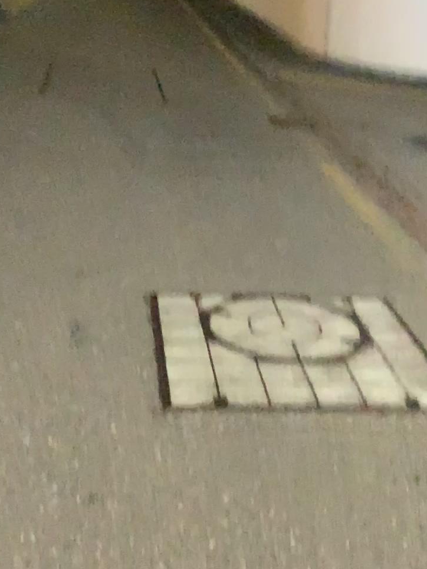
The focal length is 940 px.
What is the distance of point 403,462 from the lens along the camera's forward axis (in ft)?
10.1

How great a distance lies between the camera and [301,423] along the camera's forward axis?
10.8 ft

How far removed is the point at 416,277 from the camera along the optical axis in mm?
4756

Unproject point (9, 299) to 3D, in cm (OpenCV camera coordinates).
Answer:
(-89, 6, 416)

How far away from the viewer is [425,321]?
13.8 ft

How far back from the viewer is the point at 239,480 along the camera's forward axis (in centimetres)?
294

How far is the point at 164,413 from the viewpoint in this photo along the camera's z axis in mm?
3299

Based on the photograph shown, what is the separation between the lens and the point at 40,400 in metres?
3.32

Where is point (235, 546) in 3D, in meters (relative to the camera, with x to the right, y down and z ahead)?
(0.06, 0.72, 2.62)

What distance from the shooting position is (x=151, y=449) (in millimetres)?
3080

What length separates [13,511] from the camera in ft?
8.88

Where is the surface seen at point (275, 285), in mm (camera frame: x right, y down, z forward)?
(297, 7, 4535)
